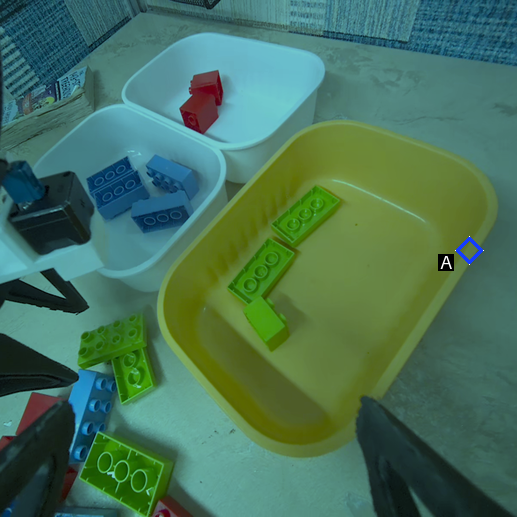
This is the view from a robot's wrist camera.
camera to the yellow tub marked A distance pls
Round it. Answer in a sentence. Looking through the camera, the yellow tub marked A is about 19 cm away.
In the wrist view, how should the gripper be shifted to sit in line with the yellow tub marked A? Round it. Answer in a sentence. Aiming the tool tip at the yellow tub marked A without moving forward requires 16 cm right and 1 cm up.
